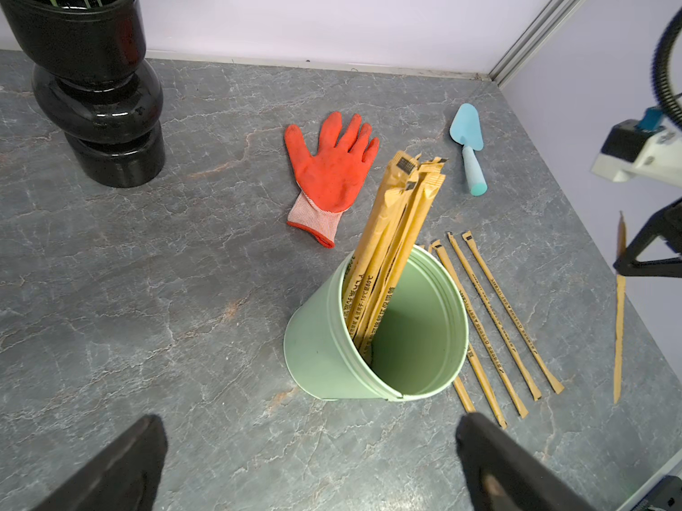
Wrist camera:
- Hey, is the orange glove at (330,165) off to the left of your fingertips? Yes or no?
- No.
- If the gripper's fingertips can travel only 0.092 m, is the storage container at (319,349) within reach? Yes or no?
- No.
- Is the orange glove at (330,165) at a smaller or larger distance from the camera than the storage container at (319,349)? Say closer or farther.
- Farther.
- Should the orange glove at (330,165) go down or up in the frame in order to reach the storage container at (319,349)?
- Down.
